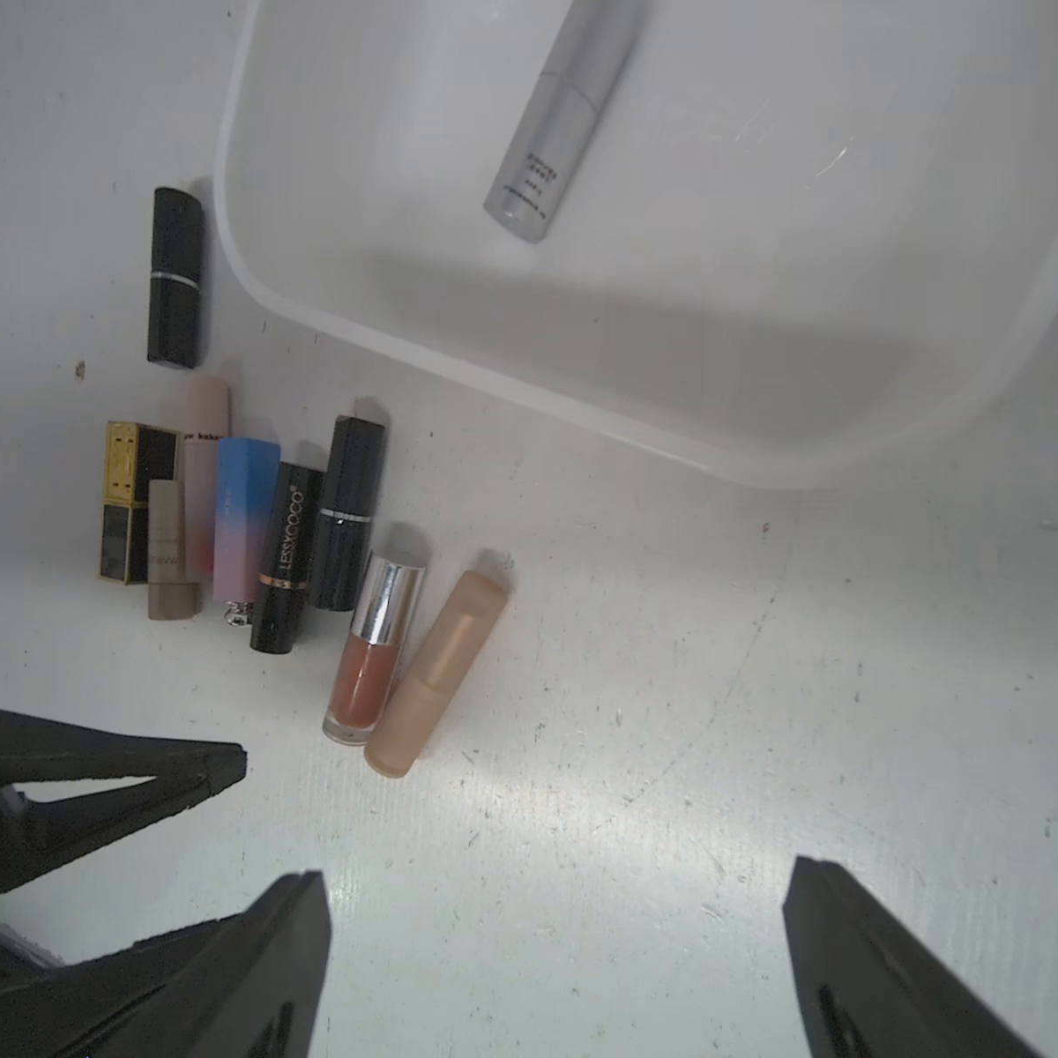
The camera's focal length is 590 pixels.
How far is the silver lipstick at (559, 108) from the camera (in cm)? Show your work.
Actual span ≈ 2.5 cm
Opposite edges: (530, 95), (597, 126)
Span in pixels = √((597 - 530)² + (126 - 95)²) = 74 px
Distance from the camera = focal length × actual span / span in pixels = 590 × 2.5 / 74 = 19.9 cm
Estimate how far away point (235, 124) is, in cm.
19.7
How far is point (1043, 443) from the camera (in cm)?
16.5
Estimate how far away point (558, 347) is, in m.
0.219
